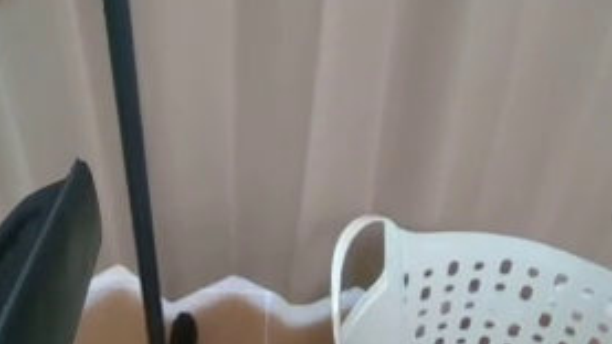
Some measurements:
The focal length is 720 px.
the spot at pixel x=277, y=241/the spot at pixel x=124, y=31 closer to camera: spot at pixel x=124, y=31
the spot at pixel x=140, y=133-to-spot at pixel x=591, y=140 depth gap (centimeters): 32.4
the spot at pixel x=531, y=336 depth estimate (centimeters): 96.5
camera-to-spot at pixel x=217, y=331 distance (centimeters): 118.2
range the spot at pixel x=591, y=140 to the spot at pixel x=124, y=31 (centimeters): 69.7
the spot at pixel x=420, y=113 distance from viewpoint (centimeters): 99.4
